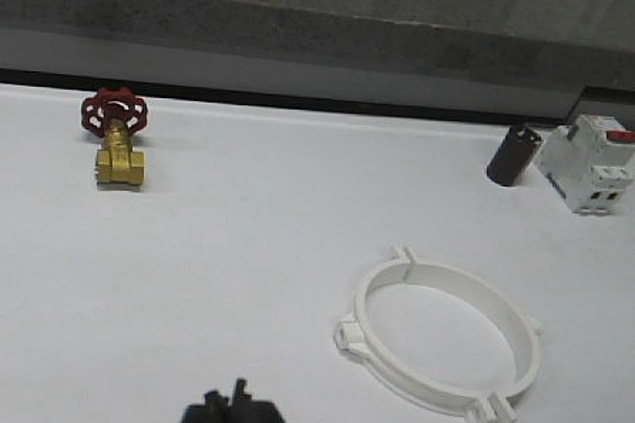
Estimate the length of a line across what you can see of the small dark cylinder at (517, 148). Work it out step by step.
True size: about 5.2 cm
Edge pixels: (497, 183), (529, 129)
Size in the image = sqrt((529 - 497)^2 + (183 - 129)^2) = 63 px
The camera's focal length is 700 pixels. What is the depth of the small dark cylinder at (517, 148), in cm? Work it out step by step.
Distance from the camera = focal length * true size / size in the image = 700 * 5.2 / 63 = 57.8 cm
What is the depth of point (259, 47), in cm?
60.8
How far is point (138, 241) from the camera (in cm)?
49.0
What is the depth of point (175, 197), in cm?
53.3
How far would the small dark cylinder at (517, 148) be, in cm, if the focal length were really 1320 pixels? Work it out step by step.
Distance from the camera = focal length * true size / size in the image = 1320 * 5.2 / 63 = 109.0 cm
